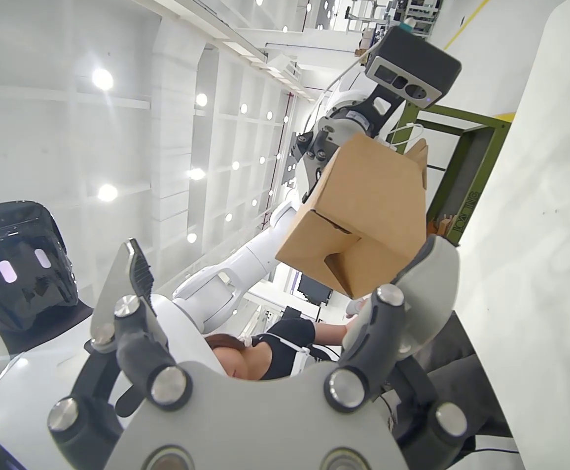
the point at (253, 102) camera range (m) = 5.20
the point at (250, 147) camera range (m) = 5.65
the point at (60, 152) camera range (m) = 2.77
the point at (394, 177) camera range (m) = 0.19
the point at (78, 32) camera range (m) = 2.45
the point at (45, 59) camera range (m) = 2.28
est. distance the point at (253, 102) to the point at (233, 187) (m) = 2.03
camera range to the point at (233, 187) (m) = 5.56
